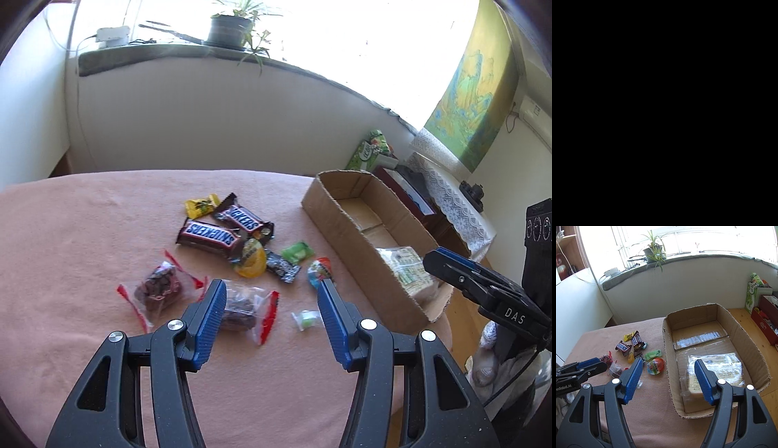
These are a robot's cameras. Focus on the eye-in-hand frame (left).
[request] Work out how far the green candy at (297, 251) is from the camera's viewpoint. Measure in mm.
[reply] 265
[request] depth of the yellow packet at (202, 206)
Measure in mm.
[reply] 262
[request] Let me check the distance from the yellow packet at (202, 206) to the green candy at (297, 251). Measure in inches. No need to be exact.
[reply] 5
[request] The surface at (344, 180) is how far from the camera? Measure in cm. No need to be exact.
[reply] 35
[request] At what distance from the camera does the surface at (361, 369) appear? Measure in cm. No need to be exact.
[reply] 6
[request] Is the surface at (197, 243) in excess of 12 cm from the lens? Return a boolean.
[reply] True
